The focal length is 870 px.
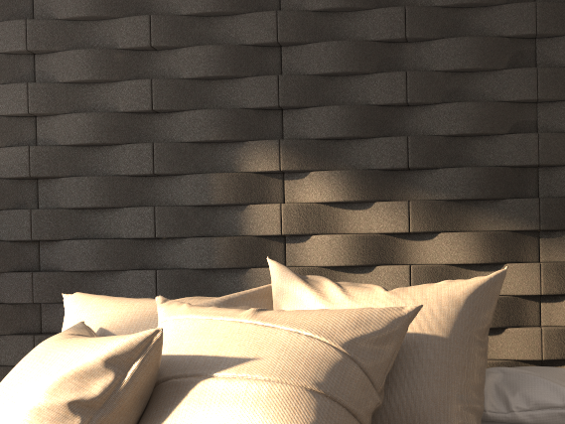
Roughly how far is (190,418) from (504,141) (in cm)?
139

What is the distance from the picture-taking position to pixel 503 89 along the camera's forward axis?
264 cm

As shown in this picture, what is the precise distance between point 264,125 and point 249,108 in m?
0.07

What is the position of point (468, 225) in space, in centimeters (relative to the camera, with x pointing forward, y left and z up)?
(266, -57, -4)

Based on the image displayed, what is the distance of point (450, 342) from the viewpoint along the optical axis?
2012 mm

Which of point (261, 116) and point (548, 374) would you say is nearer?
point (548, 374)

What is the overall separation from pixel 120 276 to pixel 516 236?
1258 millimetres

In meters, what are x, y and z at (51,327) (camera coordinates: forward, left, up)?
(2.95, 0.73, -0.37)

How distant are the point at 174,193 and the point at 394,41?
2.77 feet

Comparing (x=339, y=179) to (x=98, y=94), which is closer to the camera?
(x=339, y=179)

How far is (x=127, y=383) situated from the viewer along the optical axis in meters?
1.76

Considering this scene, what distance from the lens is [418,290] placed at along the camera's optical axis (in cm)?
213

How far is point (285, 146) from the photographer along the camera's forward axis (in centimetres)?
277

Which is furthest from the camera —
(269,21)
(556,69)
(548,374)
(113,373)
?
(269,21)

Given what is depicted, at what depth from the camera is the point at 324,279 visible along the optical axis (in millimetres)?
2239

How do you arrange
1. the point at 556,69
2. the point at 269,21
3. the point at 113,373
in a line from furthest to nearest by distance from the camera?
the point at 269,21 → the point at 556,69 → the point at 113,373

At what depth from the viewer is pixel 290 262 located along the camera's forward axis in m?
2.79

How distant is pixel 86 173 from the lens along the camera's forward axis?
2.95m

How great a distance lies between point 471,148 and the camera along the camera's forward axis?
2.67 meters

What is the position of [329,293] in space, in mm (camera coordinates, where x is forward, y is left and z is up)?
(2162, -114, -201)

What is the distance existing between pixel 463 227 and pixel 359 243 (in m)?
0.32

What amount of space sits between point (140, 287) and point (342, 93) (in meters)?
0.88

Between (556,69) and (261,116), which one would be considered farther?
(261,116)
